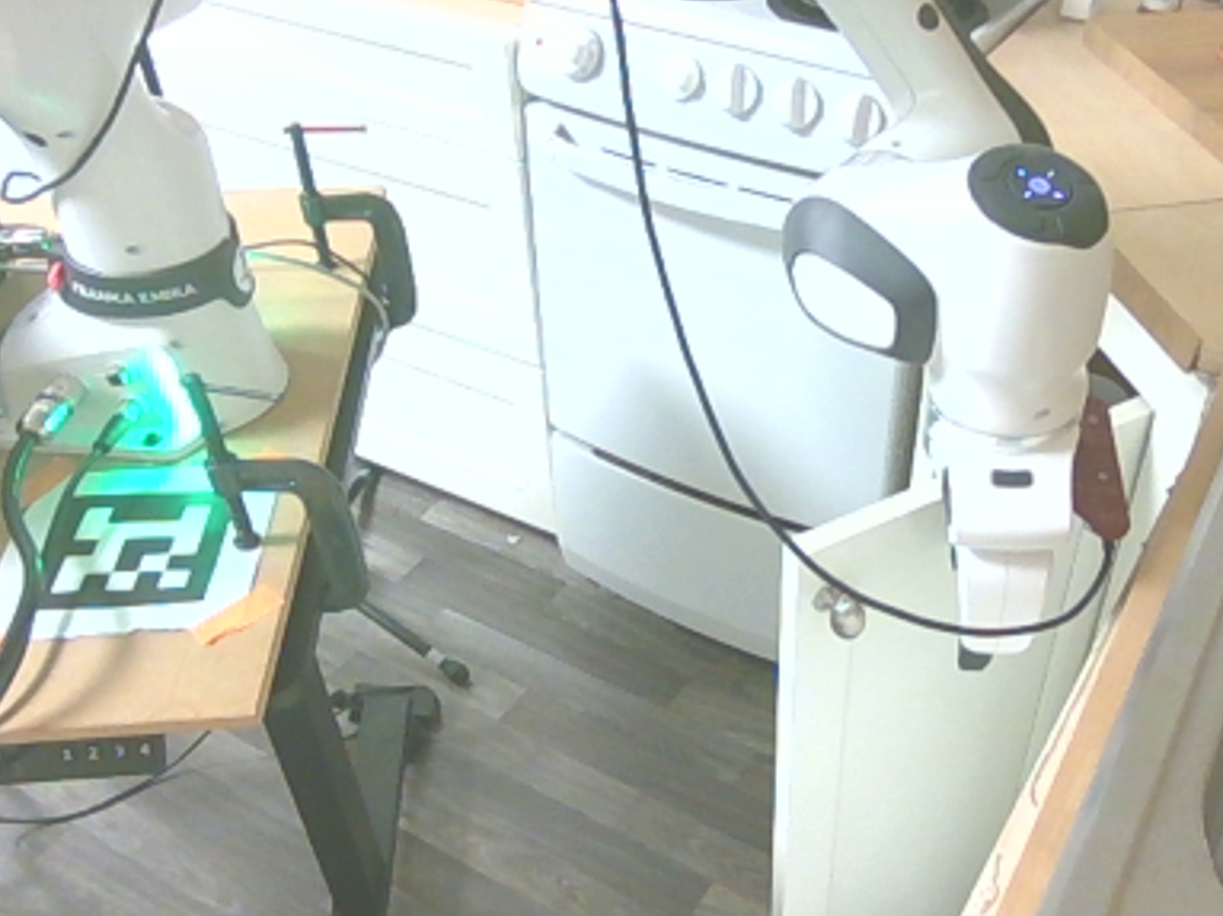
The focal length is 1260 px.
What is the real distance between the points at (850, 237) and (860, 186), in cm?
2.9
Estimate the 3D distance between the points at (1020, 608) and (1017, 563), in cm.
2.7
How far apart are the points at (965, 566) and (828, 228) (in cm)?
19.1
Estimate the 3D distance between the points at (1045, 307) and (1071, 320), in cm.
1.7
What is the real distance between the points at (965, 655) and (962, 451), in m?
0.187
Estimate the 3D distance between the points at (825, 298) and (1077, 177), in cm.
14.3
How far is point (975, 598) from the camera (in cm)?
67.3
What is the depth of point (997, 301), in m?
0.603
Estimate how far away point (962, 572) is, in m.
0.667
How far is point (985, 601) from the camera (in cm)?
67.4
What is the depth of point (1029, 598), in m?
0.671
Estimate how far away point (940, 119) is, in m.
0.691
